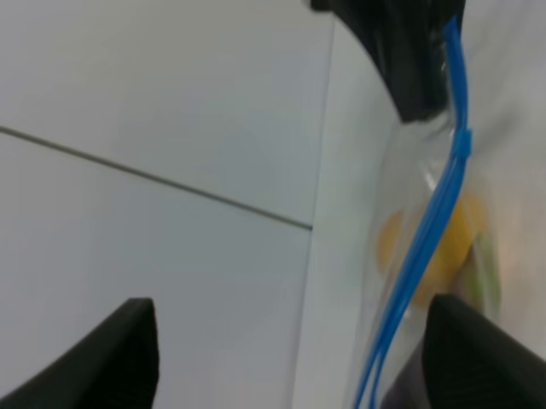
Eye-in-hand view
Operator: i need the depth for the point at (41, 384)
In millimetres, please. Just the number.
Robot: 85
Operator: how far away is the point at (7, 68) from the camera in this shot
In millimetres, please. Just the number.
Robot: 465
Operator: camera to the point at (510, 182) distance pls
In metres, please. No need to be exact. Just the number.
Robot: 0.37
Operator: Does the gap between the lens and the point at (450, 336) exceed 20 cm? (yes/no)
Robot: No
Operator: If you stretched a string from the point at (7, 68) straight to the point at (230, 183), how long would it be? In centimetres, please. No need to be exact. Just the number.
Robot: 23
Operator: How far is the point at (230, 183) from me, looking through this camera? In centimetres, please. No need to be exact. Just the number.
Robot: 55
